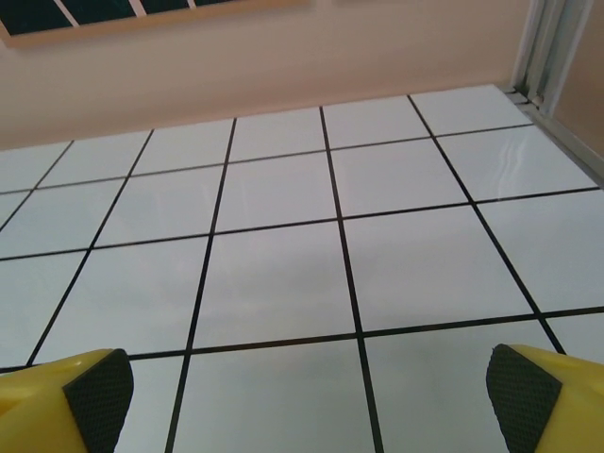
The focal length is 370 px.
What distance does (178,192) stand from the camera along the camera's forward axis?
33.9 centimetres

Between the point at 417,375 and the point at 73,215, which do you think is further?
the point at 73,215

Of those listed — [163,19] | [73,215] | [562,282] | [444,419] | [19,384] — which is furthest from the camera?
[163,19]

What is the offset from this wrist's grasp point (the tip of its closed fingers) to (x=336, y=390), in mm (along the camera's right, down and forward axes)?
(16, 47, 97)

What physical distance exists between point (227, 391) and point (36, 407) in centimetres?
14.3

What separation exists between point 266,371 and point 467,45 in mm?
414

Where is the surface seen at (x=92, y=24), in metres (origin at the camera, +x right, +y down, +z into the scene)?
(-0.221, -0.218, 0.390)

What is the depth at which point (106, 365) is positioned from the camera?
84 millimetres

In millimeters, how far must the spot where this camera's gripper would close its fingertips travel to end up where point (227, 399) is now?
121

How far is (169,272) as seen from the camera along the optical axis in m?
0.266

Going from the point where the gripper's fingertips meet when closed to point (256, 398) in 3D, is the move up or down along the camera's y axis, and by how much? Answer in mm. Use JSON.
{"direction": "down", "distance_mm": 53}

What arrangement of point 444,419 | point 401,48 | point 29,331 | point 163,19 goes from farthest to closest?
1. point 401,48
2. point 163,19
3. point 29,331
4. point 444,419

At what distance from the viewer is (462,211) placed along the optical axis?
0.275m

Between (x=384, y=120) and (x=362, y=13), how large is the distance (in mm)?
118

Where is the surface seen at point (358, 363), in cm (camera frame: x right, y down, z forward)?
(3.0, 7.1, 19.9)

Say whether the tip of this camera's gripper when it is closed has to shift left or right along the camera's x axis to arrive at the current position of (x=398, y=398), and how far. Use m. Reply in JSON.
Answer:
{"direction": "right", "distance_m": 0.046}

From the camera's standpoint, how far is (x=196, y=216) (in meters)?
0.309

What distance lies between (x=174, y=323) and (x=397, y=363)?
13.6cm

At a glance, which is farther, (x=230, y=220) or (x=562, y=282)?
(x=230, y=220)

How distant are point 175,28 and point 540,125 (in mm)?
384

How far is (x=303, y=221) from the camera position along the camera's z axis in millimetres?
289

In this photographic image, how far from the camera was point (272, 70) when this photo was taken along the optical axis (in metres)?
0.427

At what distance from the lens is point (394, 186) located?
1.007 feet

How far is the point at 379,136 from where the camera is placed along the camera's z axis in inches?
14.48

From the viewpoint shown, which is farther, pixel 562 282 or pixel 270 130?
pixel 270 130

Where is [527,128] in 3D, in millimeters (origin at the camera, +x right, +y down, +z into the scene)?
(212, -95, 347)

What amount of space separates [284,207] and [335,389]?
0.509ft
